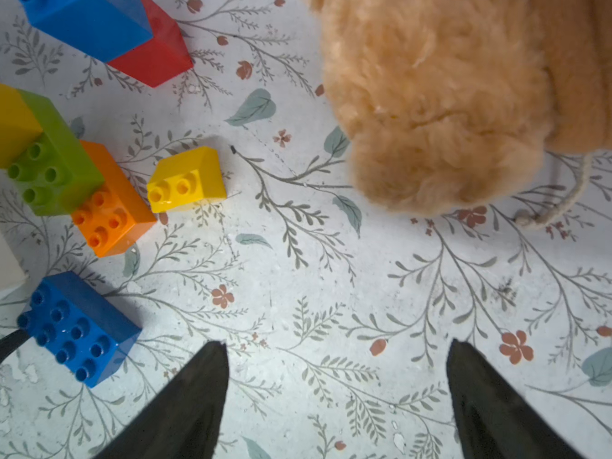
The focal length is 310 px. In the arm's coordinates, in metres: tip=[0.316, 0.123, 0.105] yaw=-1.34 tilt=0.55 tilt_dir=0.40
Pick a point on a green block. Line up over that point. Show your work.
Green block: at (55, 175)
Going straight down, the gripper lands at: (356, 288)
Error right in the image ≈ -0.164 m
Error up in the image ≈ 0.062 m
Image right, in the arm's axes = (cos(yaw), sin(yaw)) = (cos(-1.34), sin(-1.34)) = (0.229, -0.973)
Image up, in the arm's axes = (-sin(yaw), cos(yaw)) = (0.973, 0.229)
Move = error right · image right + error up · image up = -0.164 · (0.229, -0.973) + 0.062 · (0.973, 0.229) = (0.023, 0.174) m
New position = tip + move = (0.316, 0.123) + (0.023, 0.174) = (0.339, 0.297) m
Distance to move = √(0.023² + 0.174²) = 0.176 m
Lined up before the move (within 0.02 m)? 0.176 ≥ 0.02, so no
